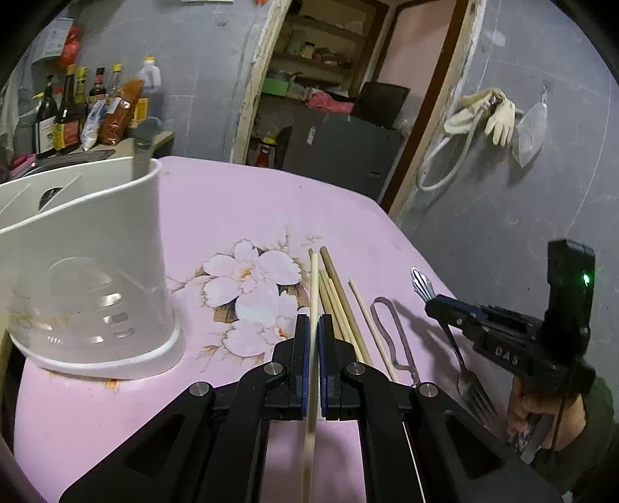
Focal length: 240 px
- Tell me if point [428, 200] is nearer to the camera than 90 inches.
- Yes.
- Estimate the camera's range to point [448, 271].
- Roughly 33.8 inches.
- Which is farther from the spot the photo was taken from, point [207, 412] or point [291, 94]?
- Point [291, 94].
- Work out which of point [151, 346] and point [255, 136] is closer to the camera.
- Point [151, 346].
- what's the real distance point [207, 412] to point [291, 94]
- Roughly 80.2 inches.
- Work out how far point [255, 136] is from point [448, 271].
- Roughly 68.3 inches.
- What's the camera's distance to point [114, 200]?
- Roughly 2.5 inches.
